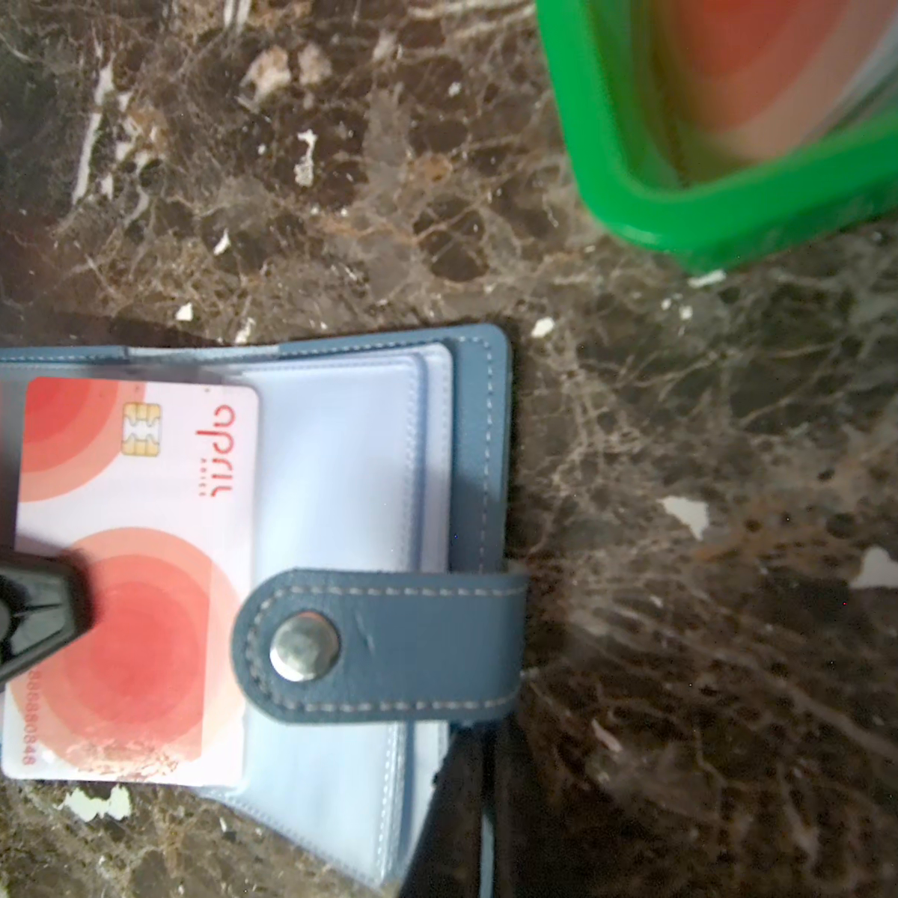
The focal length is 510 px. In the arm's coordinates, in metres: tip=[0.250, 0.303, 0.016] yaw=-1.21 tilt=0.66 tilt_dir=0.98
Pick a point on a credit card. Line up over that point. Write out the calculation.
Credit card: at (159, 483)
Spot straight below the gripper: (484, 750)
Offset right in the picture ≈ -0.071 m
Offset up in the picture ≈ 0.046 m
Picture right, in the arm's axes = (cos(yaw), sin(yaw)) = (cos(-1.21), sin(-1.21)) = (0.353, -0.936)
Picture up, in the arm's axes = (-sin(yaw), cos(yaw)) = (0.936, 0.353)
Move = offset right * picture right + offset up * picture up = -0.071 * (0.353, -0.936) + 0.046 * (0.936, 0.353) = (0.018, 0.083) m
Target = tip + move = (0.250, 0.303) + (0.018, 0.083) = (0.268, 0.386) m
Distance to move = sqrt(0.018^2 + 0.083^2) = 0.085 m
Lined up already (within 0.02 m)? 0.085 >= 0.02, so no
